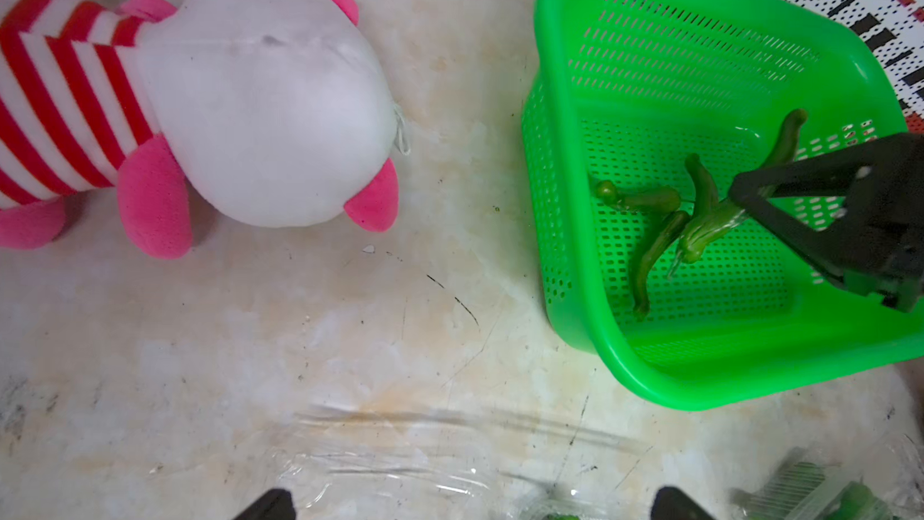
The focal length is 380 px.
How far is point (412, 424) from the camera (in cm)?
23.5
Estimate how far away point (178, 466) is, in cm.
19.1
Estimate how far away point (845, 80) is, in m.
0.350
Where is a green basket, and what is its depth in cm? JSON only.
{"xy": [678, 59], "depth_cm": 31.0}
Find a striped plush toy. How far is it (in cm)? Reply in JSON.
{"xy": [236, 92], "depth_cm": 15.9}
